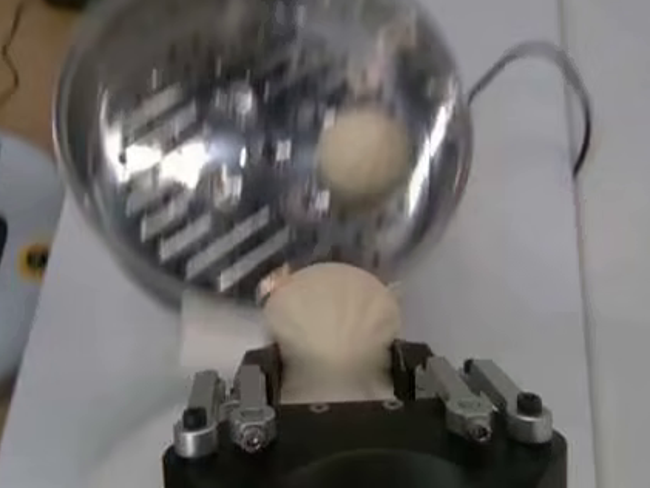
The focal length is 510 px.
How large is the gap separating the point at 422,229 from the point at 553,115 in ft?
1.26

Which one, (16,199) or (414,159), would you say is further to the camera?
(16,199)

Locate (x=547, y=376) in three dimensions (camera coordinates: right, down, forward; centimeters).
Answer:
(24.9, 14.8, 57.6)

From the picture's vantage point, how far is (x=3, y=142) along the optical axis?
108.1cm

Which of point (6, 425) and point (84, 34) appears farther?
point (6, 425)

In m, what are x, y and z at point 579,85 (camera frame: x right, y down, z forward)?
(0.322, -0.200, 0.646)

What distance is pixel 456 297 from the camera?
1.927 feet

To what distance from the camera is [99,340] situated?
1.632 feet

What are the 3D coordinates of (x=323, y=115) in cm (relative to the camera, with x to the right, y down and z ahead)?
(-0.2, -11.0, 43.5)

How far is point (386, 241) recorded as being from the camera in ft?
1.28

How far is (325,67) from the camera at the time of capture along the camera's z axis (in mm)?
445

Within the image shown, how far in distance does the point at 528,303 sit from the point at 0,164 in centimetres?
106.6

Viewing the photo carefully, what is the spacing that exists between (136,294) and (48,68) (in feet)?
4.10

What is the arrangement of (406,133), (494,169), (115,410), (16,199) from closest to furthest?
(406,133), (115,410), (494,169), (16,199)

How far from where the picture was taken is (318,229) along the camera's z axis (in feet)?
1.34

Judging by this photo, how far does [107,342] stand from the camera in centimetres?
49.8

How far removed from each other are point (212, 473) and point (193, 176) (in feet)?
0.99

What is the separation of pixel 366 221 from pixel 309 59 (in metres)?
0.16

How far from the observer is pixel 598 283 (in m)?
0.60

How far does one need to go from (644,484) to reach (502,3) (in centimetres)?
60.6

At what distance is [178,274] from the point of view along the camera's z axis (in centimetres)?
38.0

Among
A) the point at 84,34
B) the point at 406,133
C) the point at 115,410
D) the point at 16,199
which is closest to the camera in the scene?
the point at 84,34
